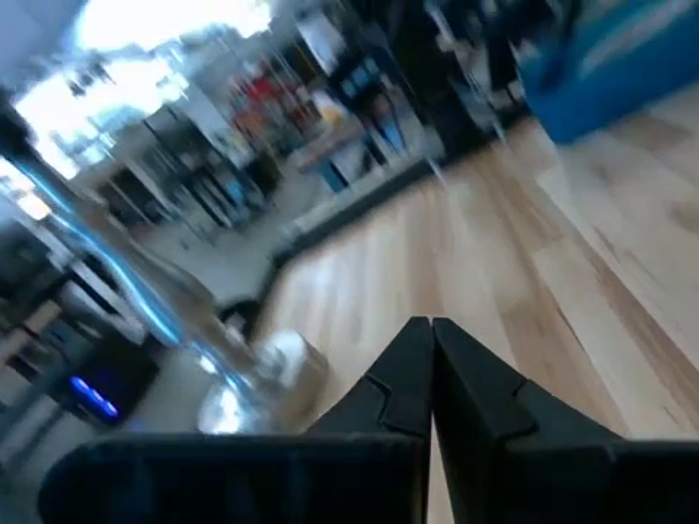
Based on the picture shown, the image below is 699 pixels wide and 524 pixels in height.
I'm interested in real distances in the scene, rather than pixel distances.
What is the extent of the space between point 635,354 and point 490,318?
121mm

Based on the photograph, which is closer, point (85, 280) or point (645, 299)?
point (645, 299)

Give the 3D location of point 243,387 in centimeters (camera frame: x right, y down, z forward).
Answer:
(-9.5, 11.5, 43.8)

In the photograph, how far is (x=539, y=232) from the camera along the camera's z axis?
16.51 inches

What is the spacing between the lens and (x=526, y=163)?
1.834ft

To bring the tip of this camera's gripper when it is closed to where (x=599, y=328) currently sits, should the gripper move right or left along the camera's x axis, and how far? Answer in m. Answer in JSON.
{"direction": "right", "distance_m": 0.142}

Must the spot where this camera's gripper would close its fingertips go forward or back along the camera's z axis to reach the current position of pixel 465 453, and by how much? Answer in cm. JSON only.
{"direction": "back", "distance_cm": 3.3}

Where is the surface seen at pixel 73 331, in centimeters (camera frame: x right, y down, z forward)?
(-196.0, 49.6, 353.4)

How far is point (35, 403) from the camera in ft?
11.051

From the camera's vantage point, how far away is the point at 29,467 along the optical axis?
3.250 meters

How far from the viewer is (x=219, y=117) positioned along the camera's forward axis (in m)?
4.373

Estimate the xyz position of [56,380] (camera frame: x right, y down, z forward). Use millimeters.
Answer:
(-2017, 822, 3422)

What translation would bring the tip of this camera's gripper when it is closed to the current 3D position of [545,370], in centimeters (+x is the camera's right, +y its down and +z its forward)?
(10.6, 5.0, 18.4)

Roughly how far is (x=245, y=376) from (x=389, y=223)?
1.067 ft

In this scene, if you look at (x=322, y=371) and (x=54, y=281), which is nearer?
(x=322, y=371)

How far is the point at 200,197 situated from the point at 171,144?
54.7 centimetres

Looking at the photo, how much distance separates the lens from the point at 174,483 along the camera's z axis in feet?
0.117

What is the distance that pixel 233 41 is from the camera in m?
4.056

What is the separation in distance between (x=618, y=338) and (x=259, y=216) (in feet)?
15.301

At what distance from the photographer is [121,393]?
3573 millimetres

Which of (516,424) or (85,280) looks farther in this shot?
(85,280)

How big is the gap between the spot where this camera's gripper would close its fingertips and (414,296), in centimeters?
36.3

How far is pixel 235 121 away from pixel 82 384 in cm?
248.4

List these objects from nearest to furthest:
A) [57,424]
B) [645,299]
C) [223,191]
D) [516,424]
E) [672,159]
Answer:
[516,424], [645,299], [672,159], [57,424], [223,191]

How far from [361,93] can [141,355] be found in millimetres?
3688

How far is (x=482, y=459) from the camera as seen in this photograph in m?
0.067

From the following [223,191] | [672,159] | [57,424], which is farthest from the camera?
[223,191]
